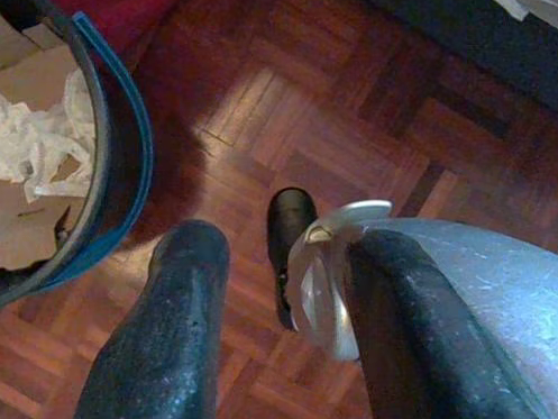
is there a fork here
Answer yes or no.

No

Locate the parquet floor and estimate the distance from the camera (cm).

<341, 101>, 64.0 cm

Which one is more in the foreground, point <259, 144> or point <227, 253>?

Point <227, 253>

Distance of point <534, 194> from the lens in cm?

65.7 cm

